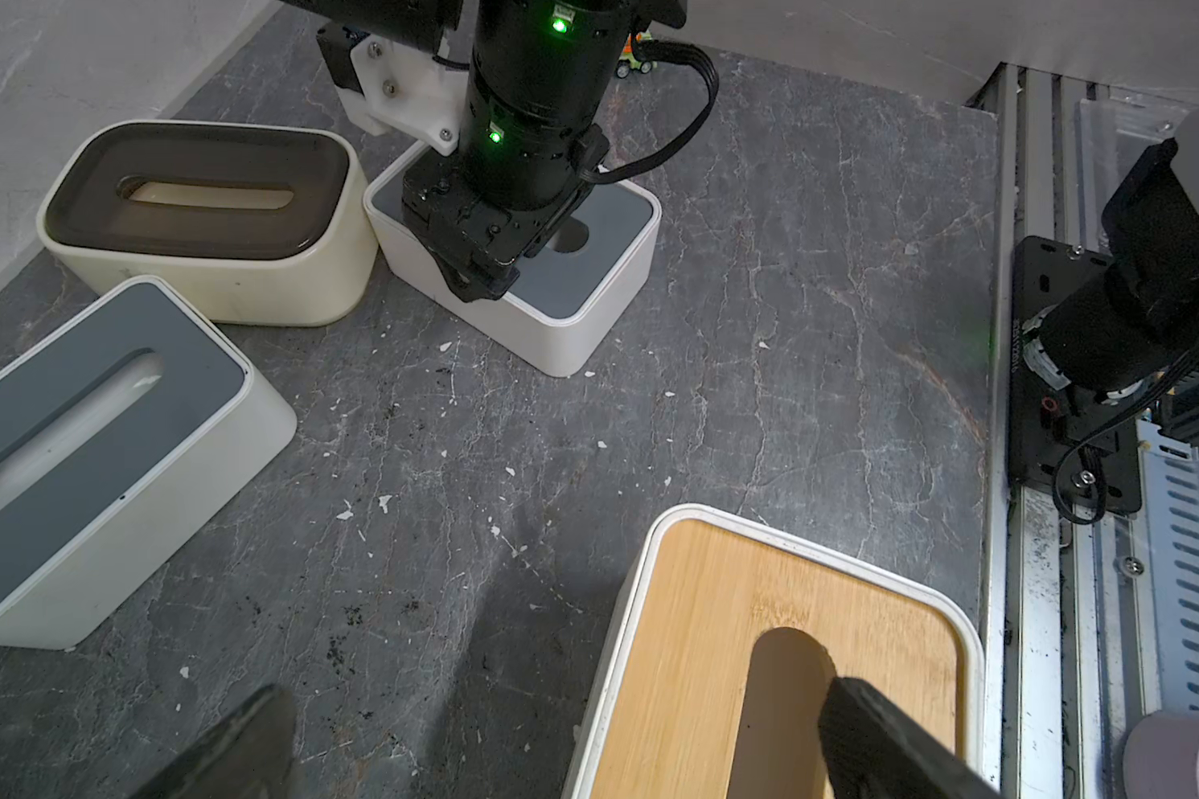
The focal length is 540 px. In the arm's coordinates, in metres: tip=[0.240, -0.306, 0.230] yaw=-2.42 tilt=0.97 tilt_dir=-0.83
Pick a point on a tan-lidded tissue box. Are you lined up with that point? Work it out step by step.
Tan-lidded tissue box: at (692, 710)
Spot straight below the gripper: (573, 729)
Offset right in the picture: about 0.043 m
Offset up in the picture: about 0.005 m
Picture right, in the arm's axes = (cos(yaw), sin(yaw)) = (cos(-2.42), sin(-2.42)) = (-0.751, -0.661)
Picture up, in the arm's axes = (-sin(yaw), cos(yaw)) = (0.661, -0.751)
Move = offset right * picture right + offset up * picture up = 0.043 * (-0.751, -0.661) + 0.005 * (0.661, -0.751) = (-0.029, -0.032) m
Goal = tip + move = (0.240, -0.306) + (-0.029, -0.032) = (0.211, -0.338) m
Length of the move = sqrt((-0.029)^2 + (-0.032)^2) = 0.043 m
Lined up (within 0.02 m)? 0.043 >= 0.02, so no
